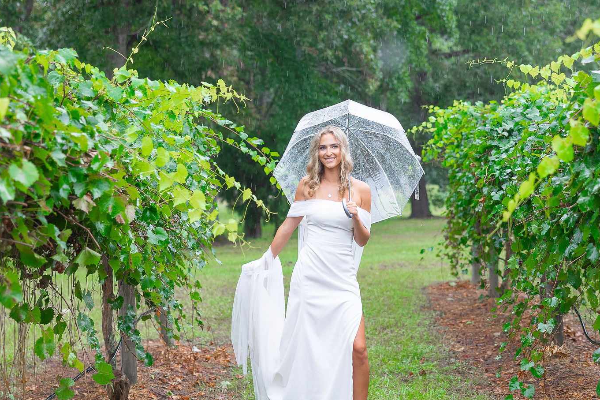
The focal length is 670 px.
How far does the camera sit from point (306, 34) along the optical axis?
55.1 feet

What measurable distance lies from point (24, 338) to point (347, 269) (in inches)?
85.3

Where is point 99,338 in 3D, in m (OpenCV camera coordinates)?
(-2.32, 1.60, 7.93)

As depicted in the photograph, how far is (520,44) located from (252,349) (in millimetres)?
19213

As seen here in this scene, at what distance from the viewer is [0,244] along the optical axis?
7.70 ft

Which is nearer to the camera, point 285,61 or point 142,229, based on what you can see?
point 142,229

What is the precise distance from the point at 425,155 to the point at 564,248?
6.69 metres

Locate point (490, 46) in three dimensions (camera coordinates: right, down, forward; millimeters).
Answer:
(6506, -5221, 22270)

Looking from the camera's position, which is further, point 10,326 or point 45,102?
point 10,326

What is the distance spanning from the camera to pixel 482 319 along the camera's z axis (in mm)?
8656

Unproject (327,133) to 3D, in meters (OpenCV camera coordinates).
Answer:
(0.20, -0.50, 4.93)

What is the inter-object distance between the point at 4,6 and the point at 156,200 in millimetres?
12672

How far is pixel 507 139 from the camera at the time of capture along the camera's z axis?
5.79m

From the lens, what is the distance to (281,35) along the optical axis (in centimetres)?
1818

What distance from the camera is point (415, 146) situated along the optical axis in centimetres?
2713

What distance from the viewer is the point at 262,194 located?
817 inches

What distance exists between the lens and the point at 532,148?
3.68 meters

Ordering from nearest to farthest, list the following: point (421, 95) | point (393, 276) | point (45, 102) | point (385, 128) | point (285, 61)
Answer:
point (45, 102) < point (385, 128) < point (393, 276) < point (285, 61) < point (421, 95)

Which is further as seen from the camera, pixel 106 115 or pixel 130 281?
pixel 130 281

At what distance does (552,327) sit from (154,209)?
2.04 meters

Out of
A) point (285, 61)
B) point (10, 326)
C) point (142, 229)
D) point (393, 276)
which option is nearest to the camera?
point (142, 229)

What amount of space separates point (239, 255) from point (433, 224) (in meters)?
10.9

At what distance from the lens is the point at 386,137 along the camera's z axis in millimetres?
5459
